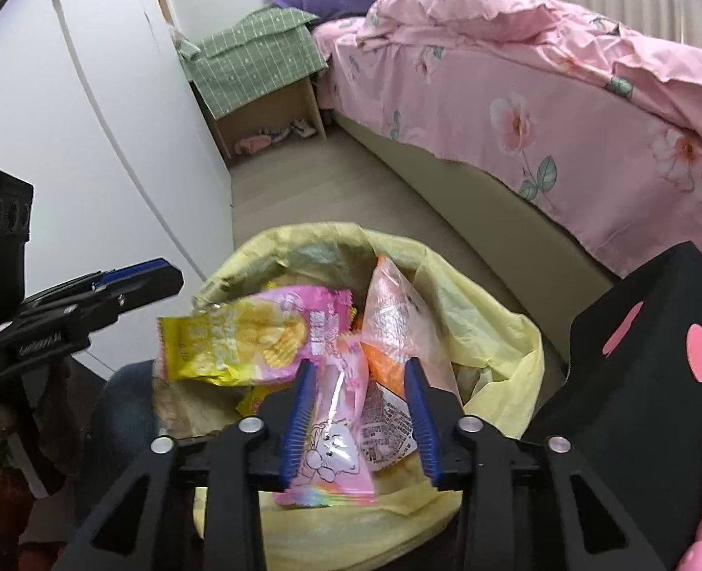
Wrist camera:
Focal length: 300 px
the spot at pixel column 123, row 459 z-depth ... 17.5 centimetres.
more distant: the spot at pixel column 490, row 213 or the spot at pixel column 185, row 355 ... The spot at pixel column 490, row 213.
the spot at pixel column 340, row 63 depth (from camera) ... 105.4 centimetres.
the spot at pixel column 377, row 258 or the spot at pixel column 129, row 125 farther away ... The spot at pixel column 129, row 125.
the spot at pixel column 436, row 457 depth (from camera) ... 6.8 centimetres.
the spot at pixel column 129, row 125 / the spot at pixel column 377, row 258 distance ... 65.2 centimetres.
